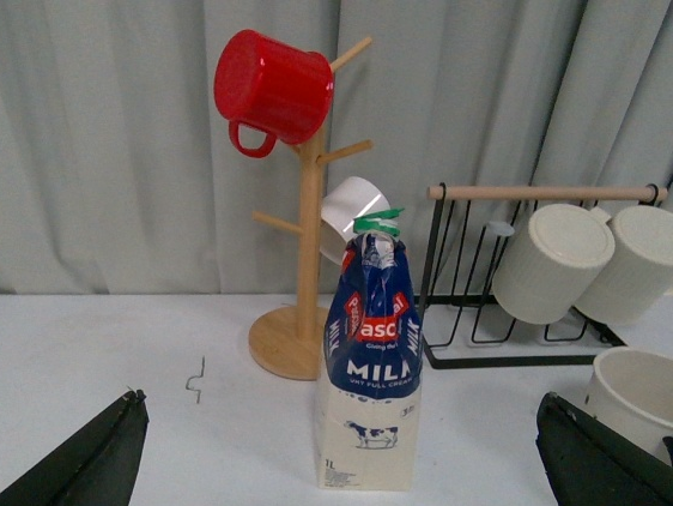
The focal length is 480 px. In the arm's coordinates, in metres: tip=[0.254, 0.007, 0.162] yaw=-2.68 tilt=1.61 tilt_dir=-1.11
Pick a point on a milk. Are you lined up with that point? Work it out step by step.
Milk: at (373, 360)
Spot straight below the gripper: below the image
Offset right in the image ~ 0.048 m
Offset up in the image ~ 0.167 m
Image right, in the arm's axes = (cos(yaw), sin(yaw)) = (cos(-2.68), sin(-2.68)) = (-0.895, -0.445)
Image up, in the arm's axes = (-sin(yaw), cos(yaw)) = (0.445, -0.895)
Move = offset right * image right + offset up * image up = 0.048 * (-0.895, -0.445) + 0.167 * (0.445, -0.895) = (0.031, -0.171) m
Goal = tip + move = (0.254, 0.007) + (0.031, -0.171) = (0.285, -0.164) m
Distance to move = sqrt(0.031**2 + (-0.171)**2) = 0.174 m
Lined up (within 0.02 m)? 0.174 >= 0.02, so no
